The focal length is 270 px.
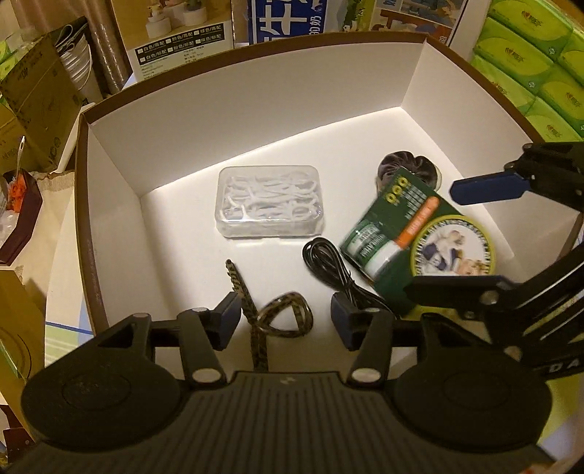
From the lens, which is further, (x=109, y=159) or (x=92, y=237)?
(x=109, y=159)

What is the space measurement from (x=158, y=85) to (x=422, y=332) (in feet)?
0.690

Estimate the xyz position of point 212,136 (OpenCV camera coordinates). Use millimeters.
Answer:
(-66, -84, 226)

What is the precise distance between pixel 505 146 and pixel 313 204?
20.6cm

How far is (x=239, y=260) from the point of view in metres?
0.219

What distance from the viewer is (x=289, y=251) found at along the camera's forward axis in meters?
0.224

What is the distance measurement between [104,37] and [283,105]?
1273 millimetres

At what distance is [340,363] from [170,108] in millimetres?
233

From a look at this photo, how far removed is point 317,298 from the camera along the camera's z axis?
0.681 feet

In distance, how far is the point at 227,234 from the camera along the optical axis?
0.719 feet

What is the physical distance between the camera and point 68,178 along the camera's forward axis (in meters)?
0.583

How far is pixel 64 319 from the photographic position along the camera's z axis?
18.5 cm

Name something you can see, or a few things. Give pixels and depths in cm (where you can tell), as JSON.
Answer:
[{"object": "black cable", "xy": [328, 263]}, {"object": "white box", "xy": [255, 109], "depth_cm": 22.1}, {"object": "leopard-print hair clip", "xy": [277, 317], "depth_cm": 20.0}, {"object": "dark scrunchie", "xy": [408, 164]}]

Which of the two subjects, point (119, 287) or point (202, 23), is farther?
point (202, 23)

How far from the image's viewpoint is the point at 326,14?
0.808ft

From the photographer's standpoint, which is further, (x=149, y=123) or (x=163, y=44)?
(x=163, y=44)

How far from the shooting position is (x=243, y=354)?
0.187m

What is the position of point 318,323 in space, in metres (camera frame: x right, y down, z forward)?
(0.024, 0.071, 0.199)
